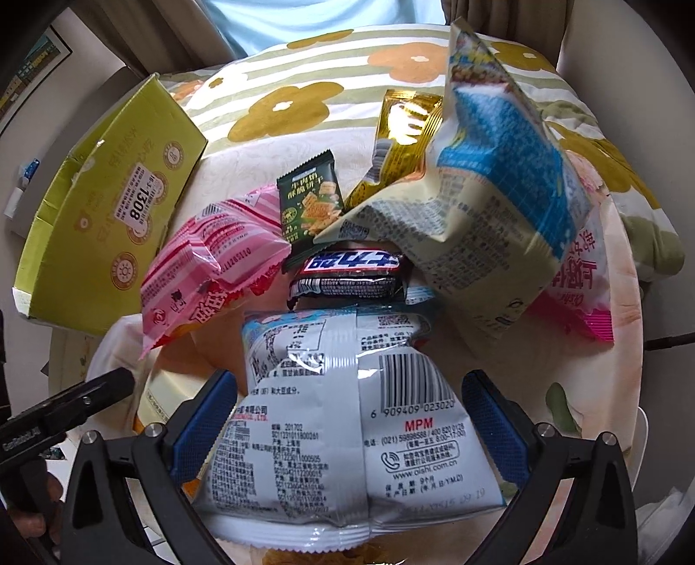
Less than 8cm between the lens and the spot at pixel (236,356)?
no
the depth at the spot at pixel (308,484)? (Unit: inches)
2.2in
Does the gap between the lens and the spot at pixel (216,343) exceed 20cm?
no
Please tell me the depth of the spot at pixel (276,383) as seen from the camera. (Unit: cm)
7.7cm
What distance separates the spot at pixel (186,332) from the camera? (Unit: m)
0.134m
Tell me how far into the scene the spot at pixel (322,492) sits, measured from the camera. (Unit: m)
0.056m
